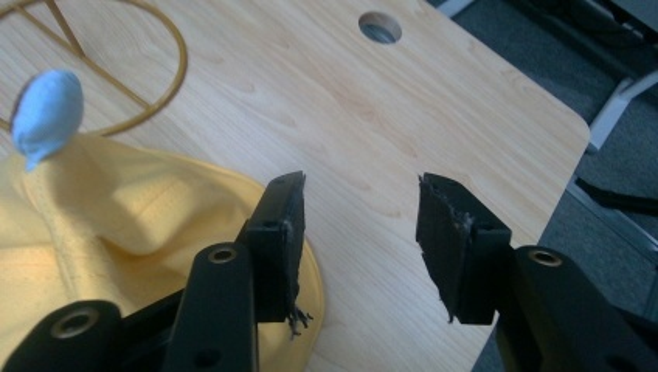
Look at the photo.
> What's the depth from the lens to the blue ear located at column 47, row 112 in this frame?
Its depth is about 11.9 centimetres.
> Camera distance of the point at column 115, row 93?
Roughly 27.3 centimetres.
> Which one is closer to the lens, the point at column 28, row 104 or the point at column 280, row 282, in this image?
Should be the point at column 280, row 282.
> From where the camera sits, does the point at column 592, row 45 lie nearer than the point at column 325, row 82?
No.
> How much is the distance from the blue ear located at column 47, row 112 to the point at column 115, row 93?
About 17.8 centimetres apart.
